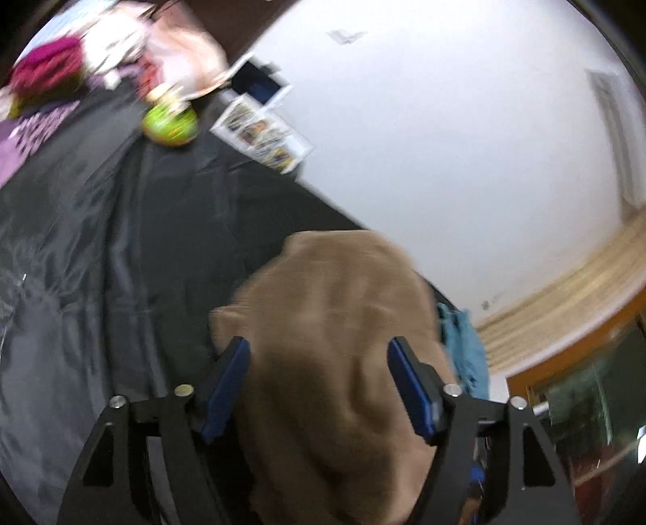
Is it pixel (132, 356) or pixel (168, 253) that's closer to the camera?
pixel (132, 356)
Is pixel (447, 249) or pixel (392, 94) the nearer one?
pixel (392, 94)
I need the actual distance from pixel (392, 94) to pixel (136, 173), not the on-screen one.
36.3 inches
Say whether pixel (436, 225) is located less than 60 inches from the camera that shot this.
yes
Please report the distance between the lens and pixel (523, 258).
40.5 inches
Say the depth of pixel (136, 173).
6.8 inches
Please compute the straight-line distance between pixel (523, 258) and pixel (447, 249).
20.1 inches
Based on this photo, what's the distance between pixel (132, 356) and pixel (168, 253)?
3.4 inches
